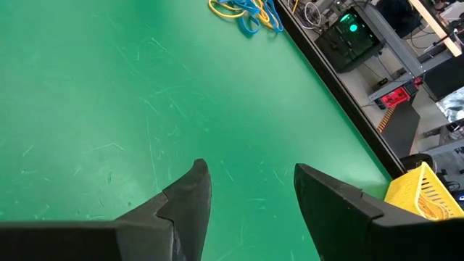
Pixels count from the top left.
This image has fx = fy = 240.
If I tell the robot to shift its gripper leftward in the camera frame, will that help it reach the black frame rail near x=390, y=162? No
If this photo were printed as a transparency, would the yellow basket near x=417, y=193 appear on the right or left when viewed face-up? Right
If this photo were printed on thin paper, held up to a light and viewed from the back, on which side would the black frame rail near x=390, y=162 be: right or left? Left
